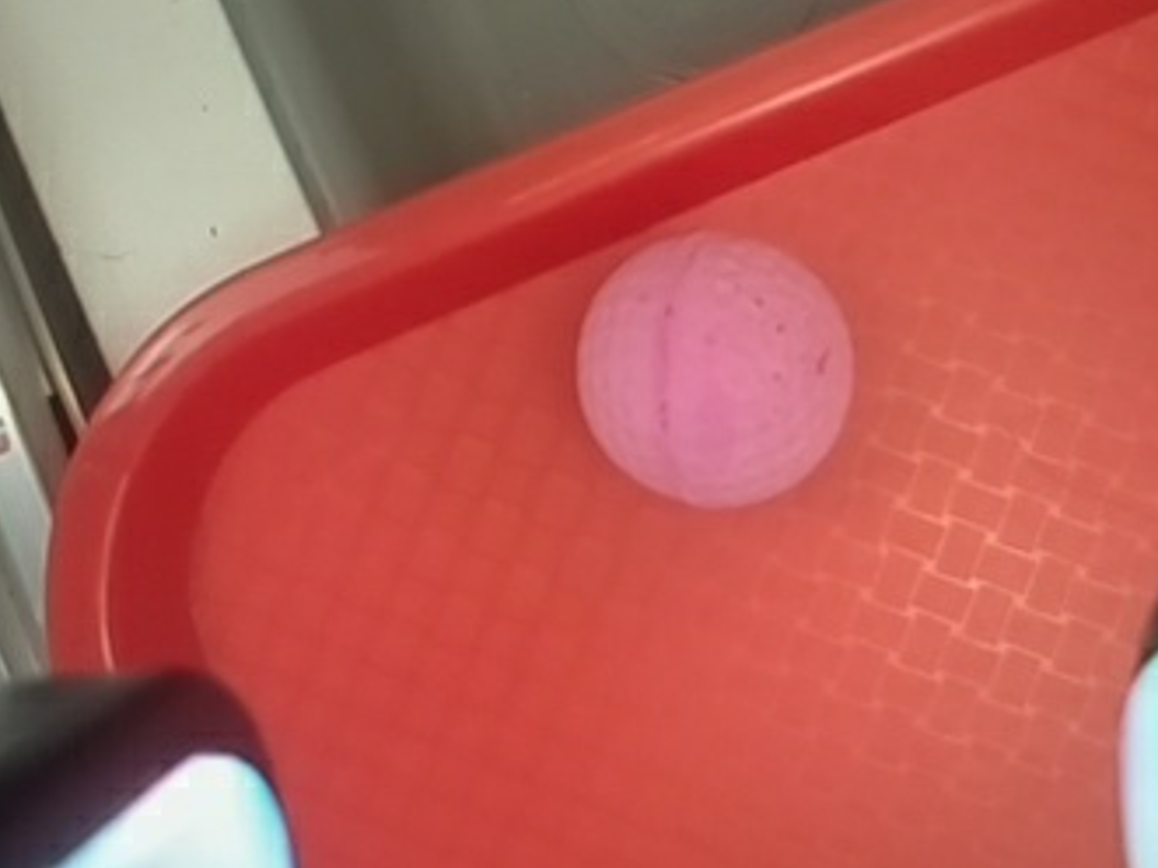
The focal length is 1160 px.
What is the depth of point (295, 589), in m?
0.189
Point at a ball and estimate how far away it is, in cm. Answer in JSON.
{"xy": [715, 372], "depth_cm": 16.3}
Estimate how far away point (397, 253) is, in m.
0.179
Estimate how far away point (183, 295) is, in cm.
20.0
